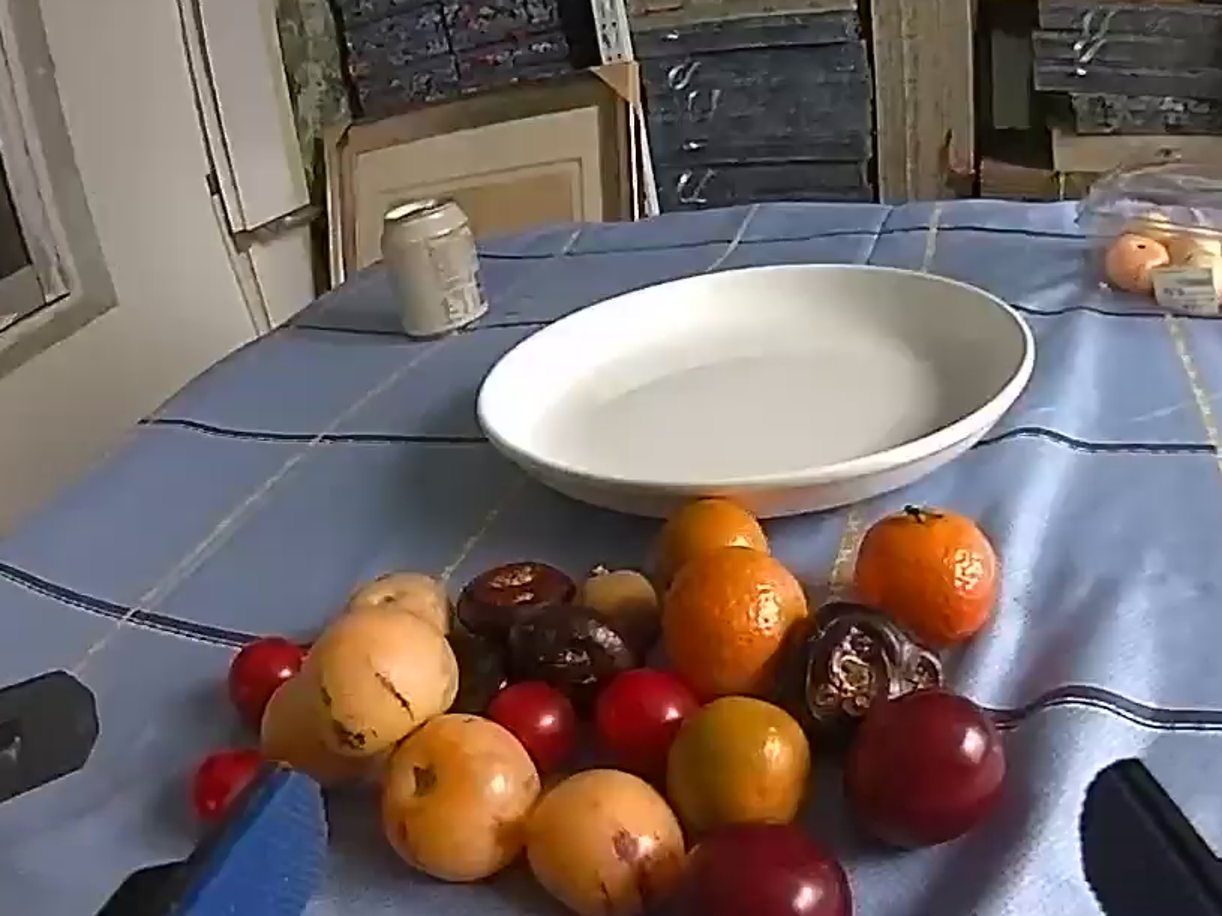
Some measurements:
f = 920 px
Input: Which is farther away in this picture, the small red fruit @ (925, 768) or the pale can?
Options: the small red fruit | the pale can
Output: the pale can
Input: Camera distance of the white plate?
Options: 18 inches | 32 inches
Output: 18 inches
